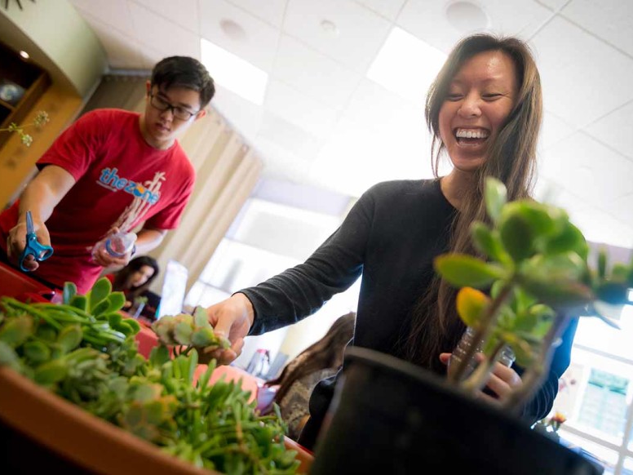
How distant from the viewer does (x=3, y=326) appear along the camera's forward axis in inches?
12.7

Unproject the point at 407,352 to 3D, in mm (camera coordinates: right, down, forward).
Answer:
(168, 211, 745)

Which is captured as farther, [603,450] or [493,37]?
[603,450]

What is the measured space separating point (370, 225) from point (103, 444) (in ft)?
2.55

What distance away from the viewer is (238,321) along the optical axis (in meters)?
0.63

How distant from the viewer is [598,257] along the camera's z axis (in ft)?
0.87

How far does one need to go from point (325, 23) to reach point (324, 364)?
216cm

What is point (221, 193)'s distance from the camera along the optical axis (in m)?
5.16

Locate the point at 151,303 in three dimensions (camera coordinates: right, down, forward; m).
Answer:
(-1.50, 0.60, 3.79)

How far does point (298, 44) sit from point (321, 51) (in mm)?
192

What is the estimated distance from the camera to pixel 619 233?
148 inches

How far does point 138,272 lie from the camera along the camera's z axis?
10.9 feet

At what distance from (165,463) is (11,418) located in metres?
0.09

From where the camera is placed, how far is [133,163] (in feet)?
5.52

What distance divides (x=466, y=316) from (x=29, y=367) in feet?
1.03

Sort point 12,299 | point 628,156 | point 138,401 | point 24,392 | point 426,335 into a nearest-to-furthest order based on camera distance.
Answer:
point 24,392
point 138,401
point 12,299
point 426,335
point 628,156

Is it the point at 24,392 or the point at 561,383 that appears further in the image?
the point at 561,383

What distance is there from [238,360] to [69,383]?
514 centimetres

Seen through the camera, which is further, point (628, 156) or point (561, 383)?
point (561, 383)

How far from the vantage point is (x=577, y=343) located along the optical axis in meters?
4.42

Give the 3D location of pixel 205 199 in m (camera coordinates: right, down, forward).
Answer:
(-1.31, -0.45, 4.93)

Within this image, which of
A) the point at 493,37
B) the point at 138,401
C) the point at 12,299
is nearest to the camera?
the point at 138,401

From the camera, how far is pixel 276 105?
4.08m
